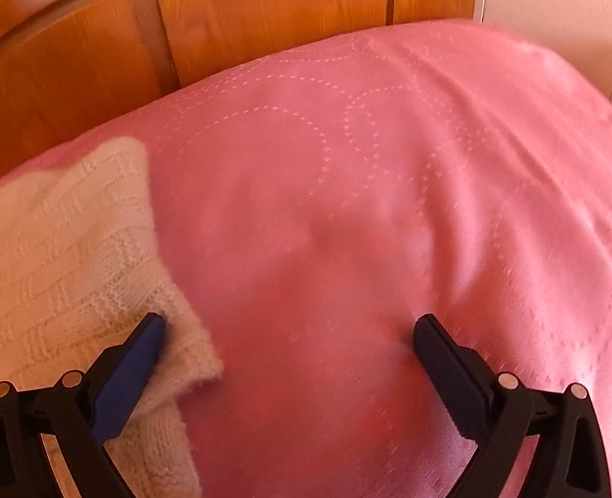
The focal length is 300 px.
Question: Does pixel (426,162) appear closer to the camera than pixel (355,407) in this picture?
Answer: no

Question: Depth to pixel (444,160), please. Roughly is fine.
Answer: 17 cm

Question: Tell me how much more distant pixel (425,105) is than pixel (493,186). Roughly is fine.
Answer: 5 cm

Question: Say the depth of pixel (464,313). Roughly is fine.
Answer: 11 cm

